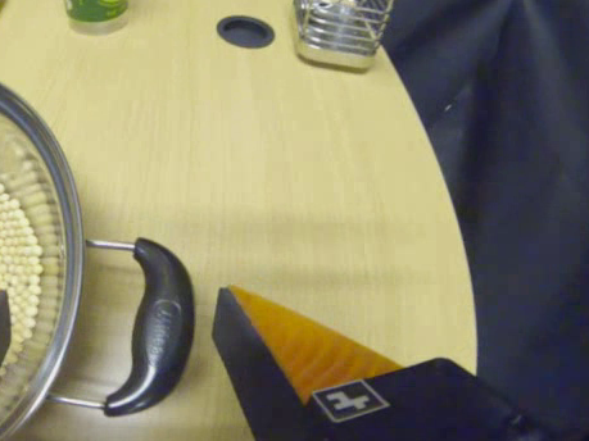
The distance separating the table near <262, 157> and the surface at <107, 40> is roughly 7.6 inches.
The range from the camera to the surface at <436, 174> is 12.3 inches.
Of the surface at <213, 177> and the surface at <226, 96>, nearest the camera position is the surface at <213, 177>.
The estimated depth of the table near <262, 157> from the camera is 11.1 inches.
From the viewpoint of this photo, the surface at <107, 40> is 12.1 inches away.
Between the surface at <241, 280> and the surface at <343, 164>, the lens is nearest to the surface at <241, 280>.
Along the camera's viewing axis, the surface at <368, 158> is 12.0 inches out.
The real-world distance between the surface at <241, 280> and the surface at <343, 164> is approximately 4.8 inches.
